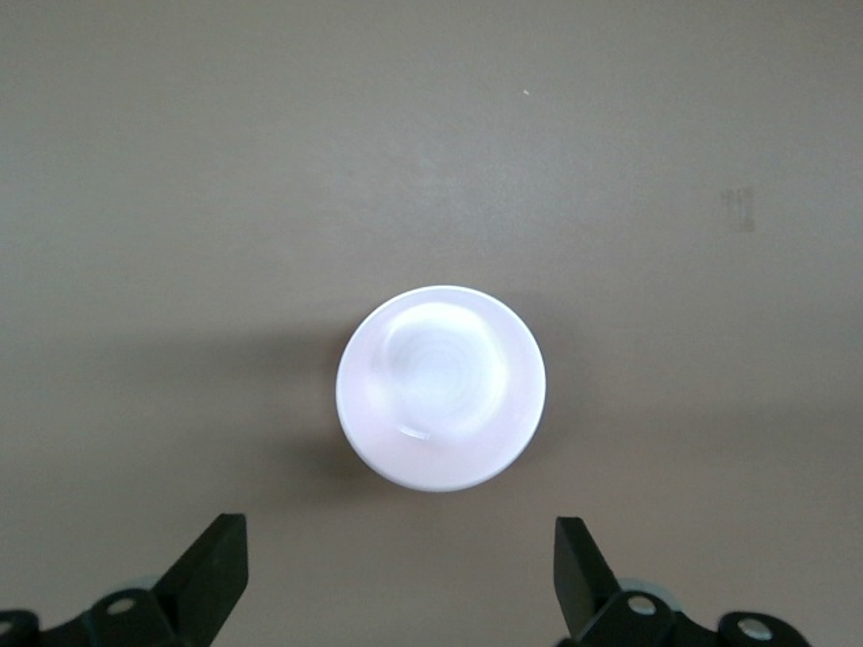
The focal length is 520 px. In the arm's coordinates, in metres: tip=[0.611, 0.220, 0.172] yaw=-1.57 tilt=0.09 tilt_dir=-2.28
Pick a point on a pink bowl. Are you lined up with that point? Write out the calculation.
Pink bowl: at (442, 388)
Where the gripper would land: (400, 388)
Gap right in the image ≈ 0.027 m
Gap up in the image ≈ -0.001 m
Image right, in the arm's axes = (cos(yaw), sin(yaw)) = (cos(-1.57), sin(-1.57)) = (0.001, -1.000)
Image up, in the arm's axes = (-sin(yaw), cos(yaw)) = (1.000, 0.001)
Move = gap right × image right + gap up × image up = 0.027 × (0.001, -1.000) + (-0.001) × (1.000, 0.001) = (-0.001, -0.027) m
Goal = tip + move = (0.611, 0.220) + (-0.001, -0.027) = (0.610, 0.193) m
Length of the move = √((-0.001)² + (-0.027)²) = 0.027 m
Lined up (within 0.02 m)? 0.027 ≥ 0.02, so no
